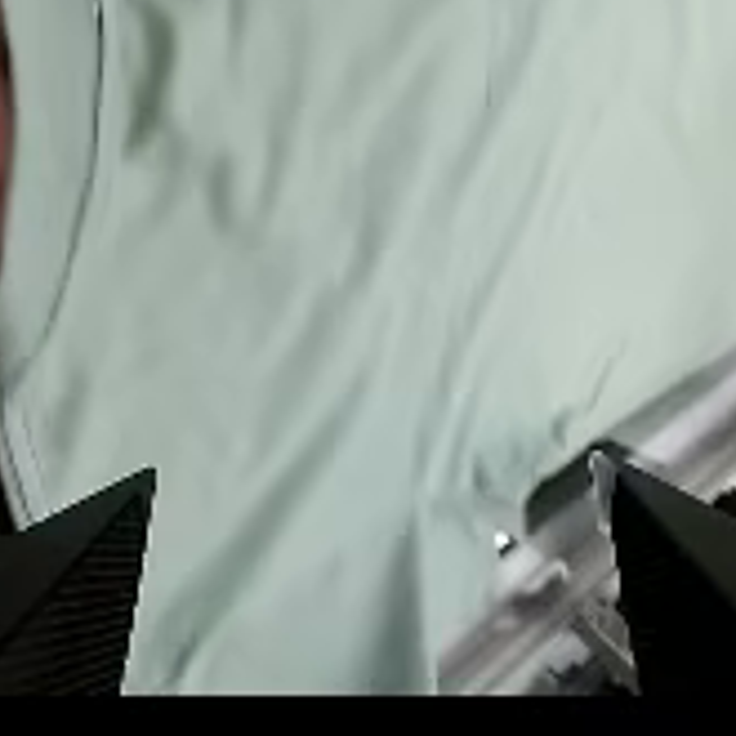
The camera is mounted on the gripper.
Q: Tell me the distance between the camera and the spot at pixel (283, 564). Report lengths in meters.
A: 0.426 m
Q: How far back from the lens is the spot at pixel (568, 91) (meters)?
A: 0.451 m
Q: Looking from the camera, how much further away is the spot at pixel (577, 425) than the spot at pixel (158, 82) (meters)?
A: 0.333 m
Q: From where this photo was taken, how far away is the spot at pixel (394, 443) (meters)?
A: 0.456 m
